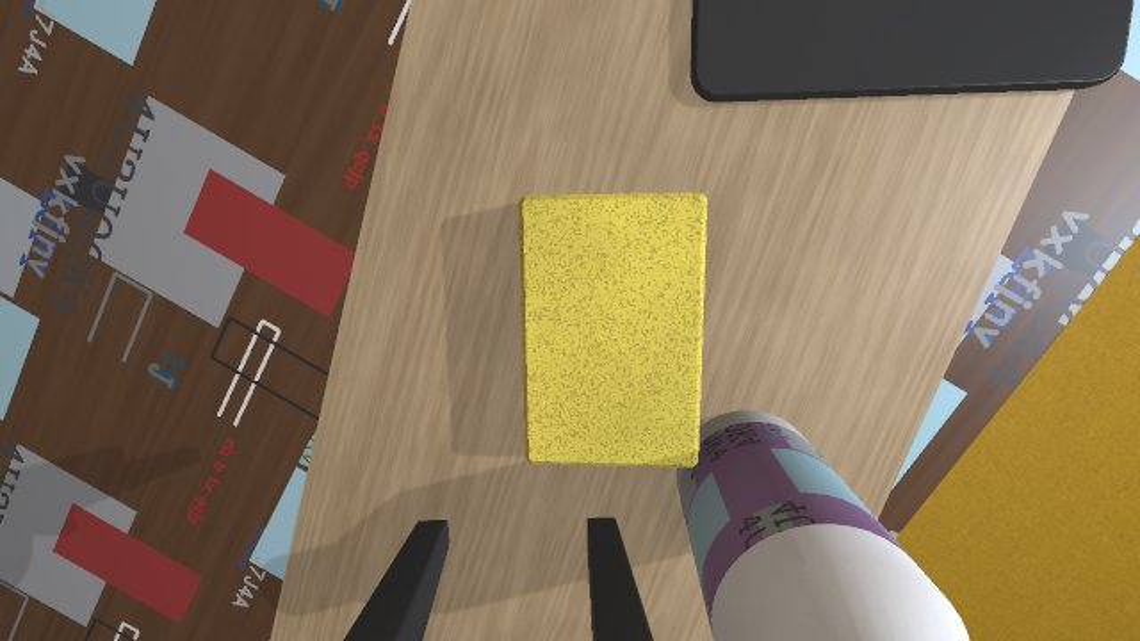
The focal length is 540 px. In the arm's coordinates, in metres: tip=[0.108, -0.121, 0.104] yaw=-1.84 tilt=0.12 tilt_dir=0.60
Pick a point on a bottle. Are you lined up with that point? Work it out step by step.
Bottle: pixel (797, 545)
Going straight down, the gripper lands at: (567, 376)
Offset right in the picture ≈ 0.067 m
Offset up in the picture ≈ -0.026 m
Picture right, in the arm's axes = (cos(yaw), sin(yaw)) = (cos(-1.84), sin(-1.84)) = (-0.266, -0.964)
Picture up, in the arm's axes = (-sin(yaw), cos(yaw)) = (0.964, -0.266)
Move = offset right × picture right + offset up × picture up = 0.067 × (-0.266, -0.964) + (-0.026) × (0.964, -0.266) = (-0.043, -0.058) m
Target = tip + move = (0.108, -0.121) + (-0.043, -0.058) = (0.065, -0.179) m
Distance to move = √((-0.043)² + (-0.058)²) = 0.072 m
Lined up (within 0.02 m)? 0.072 ≥ 0.02, so no
